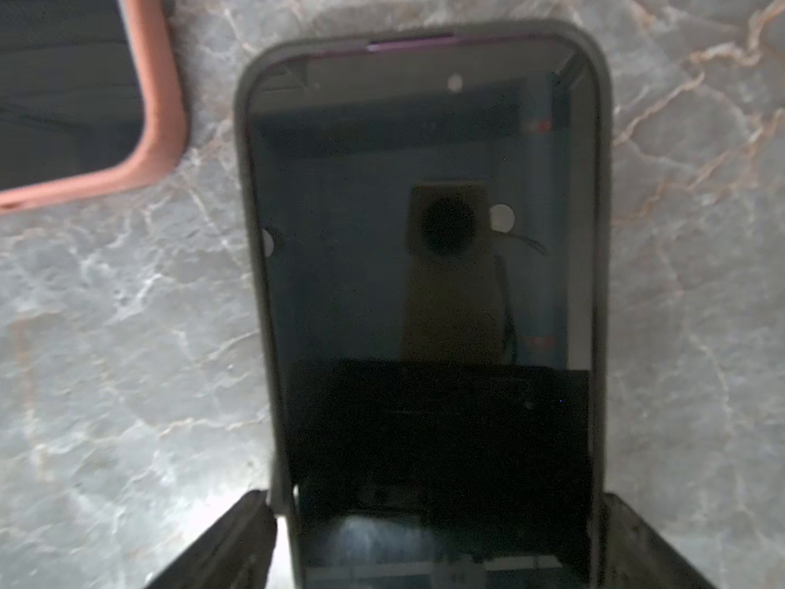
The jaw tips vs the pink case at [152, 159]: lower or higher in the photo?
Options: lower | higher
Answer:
lower
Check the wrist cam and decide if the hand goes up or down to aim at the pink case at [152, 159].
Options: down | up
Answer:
up
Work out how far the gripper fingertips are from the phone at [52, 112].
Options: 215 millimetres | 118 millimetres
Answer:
118 millimetres
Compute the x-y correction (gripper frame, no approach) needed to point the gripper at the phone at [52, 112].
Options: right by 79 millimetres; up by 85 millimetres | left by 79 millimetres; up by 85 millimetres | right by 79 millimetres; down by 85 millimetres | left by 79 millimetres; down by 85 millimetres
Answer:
left by 79 millimetres; up by 85 millimetres
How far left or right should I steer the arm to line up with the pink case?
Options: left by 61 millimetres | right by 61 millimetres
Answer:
left by 61 millimetres
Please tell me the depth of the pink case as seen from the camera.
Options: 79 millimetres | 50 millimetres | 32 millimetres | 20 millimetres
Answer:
79 millimetres
